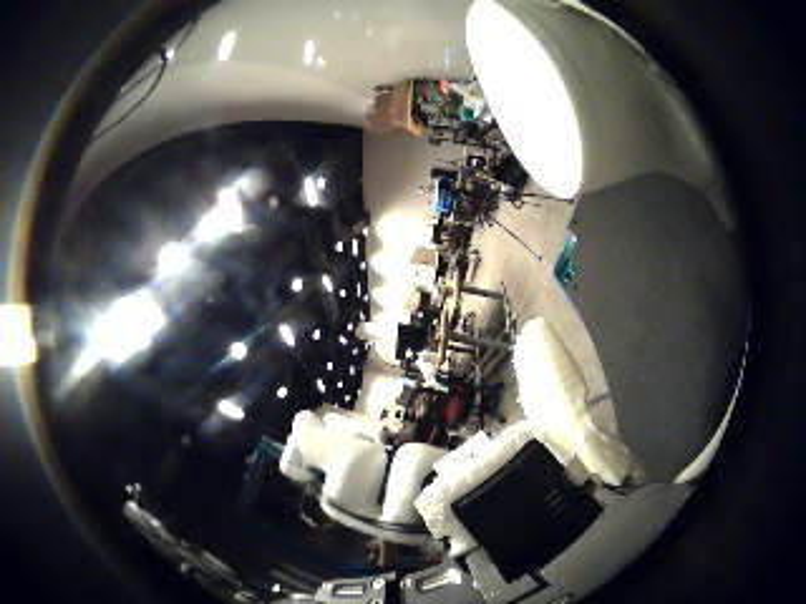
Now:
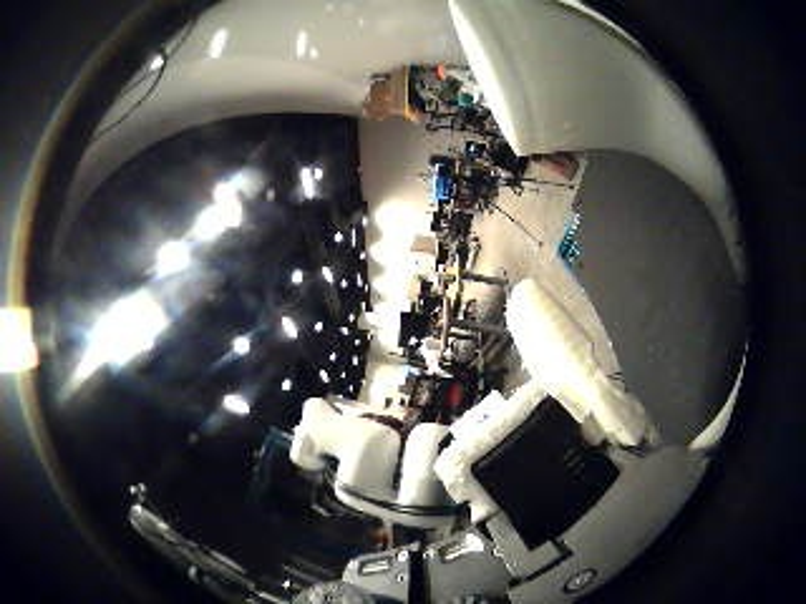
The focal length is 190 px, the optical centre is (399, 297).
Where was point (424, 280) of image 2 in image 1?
[423, 292]
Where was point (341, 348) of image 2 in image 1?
[338, 357]
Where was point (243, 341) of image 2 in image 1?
[241, 345]
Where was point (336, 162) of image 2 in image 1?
[339, 171]
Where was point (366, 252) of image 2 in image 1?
[366, 263]
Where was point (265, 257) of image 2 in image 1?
[266, 262]
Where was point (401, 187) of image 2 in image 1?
[403, 199]
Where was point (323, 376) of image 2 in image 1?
[319, 384]
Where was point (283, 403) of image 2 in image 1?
[282, 408]
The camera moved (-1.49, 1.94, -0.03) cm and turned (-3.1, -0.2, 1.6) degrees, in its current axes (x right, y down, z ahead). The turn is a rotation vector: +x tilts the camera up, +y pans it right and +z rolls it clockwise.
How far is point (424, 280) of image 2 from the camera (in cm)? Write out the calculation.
Same point in image 1: (423, 292)
Lens distortion: small
Without the rotation = (423, 292) rotated by (3.1, 0.2, -1.6) degrees = (423, 281)
Disparity in x = 423 - 424 = -1 px, too small to triangulate
Depth by eye: about 624.8 cm
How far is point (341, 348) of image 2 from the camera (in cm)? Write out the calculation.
Same point in image 1: (338, 357)
Lens distortion: small
Without the rotation = (338, 357) rotated by (3.1, 0.2, -1.6) degrees = (341, 347)
Disparity in y = 347 - 348 = -1 px, too small to triangulate
Depth by eye: about 621.3 cm
